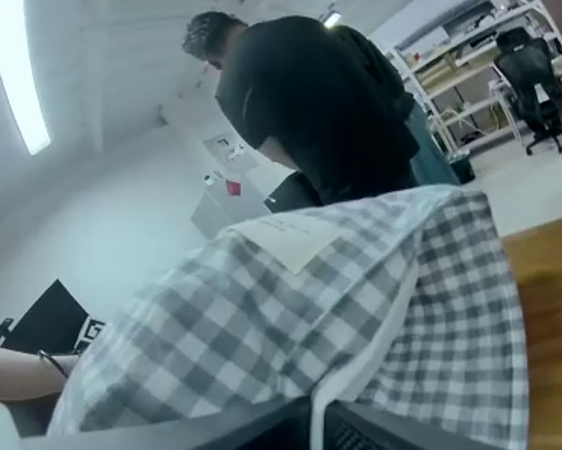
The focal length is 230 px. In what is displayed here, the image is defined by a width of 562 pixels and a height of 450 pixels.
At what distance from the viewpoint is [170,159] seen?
2613mm

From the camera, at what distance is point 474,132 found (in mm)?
2484

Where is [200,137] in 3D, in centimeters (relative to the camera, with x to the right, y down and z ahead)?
(-97.3, -107.4, 284.6)

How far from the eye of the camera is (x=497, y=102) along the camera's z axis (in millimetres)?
2026

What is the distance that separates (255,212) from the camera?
7.164 ft

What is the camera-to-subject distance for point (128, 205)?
2227mm

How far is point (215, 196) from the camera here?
2.034 metres

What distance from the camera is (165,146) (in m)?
2.663

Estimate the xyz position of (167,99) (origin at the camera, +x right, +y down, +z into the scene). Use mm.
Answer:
(-1463, -1637, 2864)

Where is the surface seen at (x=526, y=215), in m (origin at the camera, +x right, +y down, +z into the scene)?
(1.500, -0.162, 0.995)

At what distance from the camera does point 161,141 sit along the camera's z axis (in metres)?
2.667

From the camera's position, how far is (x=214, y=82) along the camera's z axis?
3.175 meters
